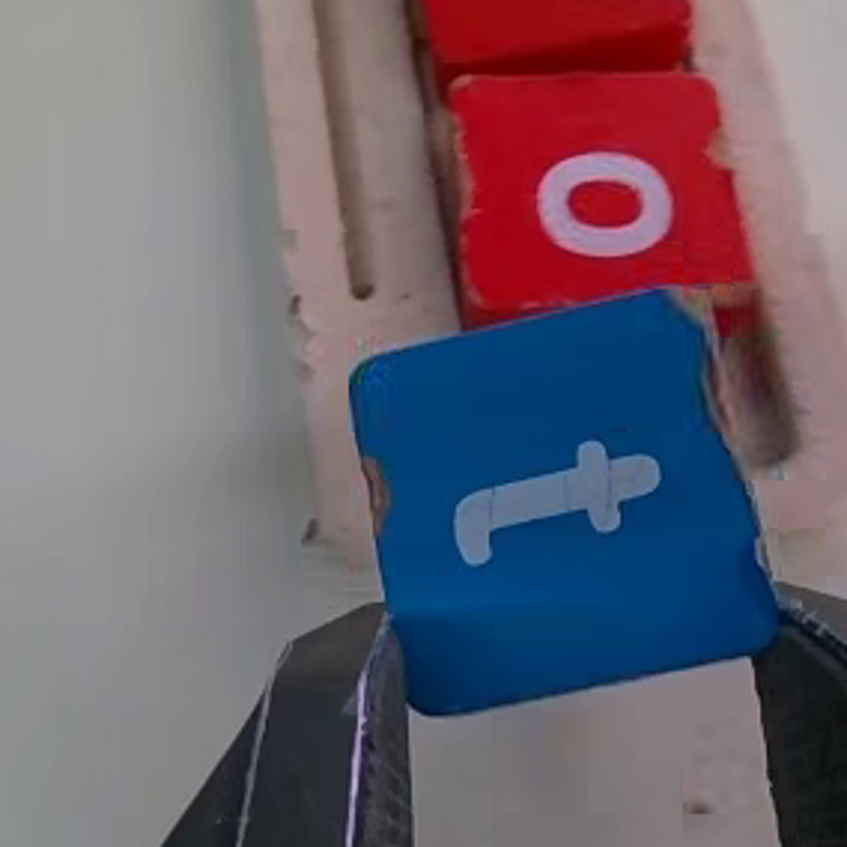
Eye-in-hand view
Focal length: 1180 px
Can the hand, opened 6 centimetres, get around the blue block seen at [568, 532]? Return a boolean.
True
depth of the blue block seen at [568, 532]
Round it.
The estimated depth of the blue block seen at [568, 532] from the camera is 10 centimetres.
